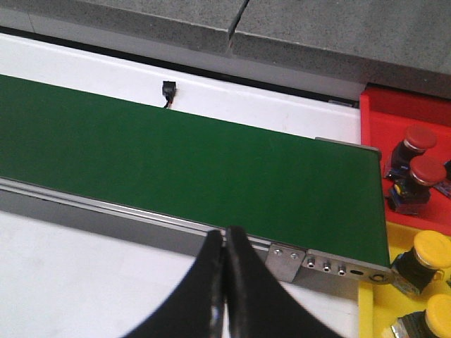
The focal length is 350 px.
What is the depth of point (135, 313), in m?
0.34
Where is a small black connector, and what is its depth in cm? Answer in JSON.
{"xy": [170, 89], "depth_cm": 55.0}
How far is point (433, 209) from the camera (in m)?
0.44
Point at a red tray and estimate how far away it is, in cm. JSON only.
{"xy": [387, 110], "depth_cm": 55.3}
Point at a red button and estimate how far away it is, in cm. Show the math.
Pixel: (420, 136)
Edges: (405, 136), (435, 136)
Size in the image = 435 − 405 = 30 px
Actual size ≈ 3.5 cm
Distance = focal length × actual size ÷ size in the image = 350 × 3.5 ÷ 30 = 40.8 cm
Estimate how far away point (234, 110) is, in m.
0.55
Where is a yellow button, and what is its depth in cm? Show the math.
Pixel: (431, 244)
Edges: (432, 230), (432, 267)
Size in the image = 267 − 230 = 37 px
Actual size ≈ 3.5 cm
Distance = focal length × actual size ÷ size in the image = 350 × 3.5 ÷ 37 = 33.1 cm
